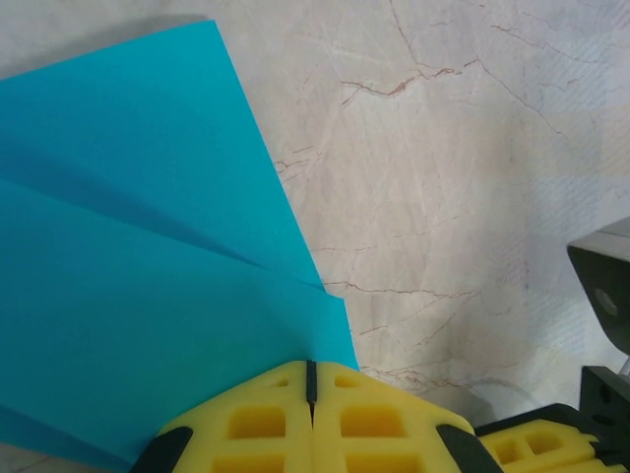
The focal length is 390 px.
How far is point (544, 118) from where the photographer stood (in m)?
0.178

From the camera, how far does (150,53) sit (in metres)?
0.063

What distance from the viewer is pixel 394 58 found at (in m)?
0.105

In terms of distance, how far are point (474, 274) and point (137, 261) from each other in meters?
0.127

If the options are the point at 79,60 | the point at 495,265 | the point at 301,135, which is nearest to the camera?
the point at 79,60

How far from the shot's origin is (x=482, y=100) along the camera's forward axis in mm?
139

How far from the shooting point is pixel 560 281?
0.219 m

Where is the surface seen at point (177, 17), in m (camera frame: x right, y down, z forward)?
(-0.023, -0.039, 0.067)

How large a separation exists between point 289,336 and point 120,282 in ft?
0.128

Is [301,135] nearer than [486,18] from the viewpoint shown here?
Yes

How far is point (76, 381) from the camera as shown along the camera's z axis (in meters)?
0.060

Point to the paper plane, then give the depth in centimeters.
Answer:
(127, 296), 6.4 centimeters

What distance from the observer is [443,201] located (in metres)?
0.129

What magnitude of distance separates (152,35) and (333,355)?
7.9cm

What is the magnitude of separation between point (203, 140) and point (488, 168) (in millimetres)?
117

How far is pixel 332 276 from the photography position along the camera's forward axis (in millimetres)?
99

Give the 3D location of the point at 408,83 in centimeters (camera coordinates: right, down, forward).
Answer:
(2.8, -4.4, 11.0)

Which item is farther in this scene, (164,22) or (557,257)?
(557,257)
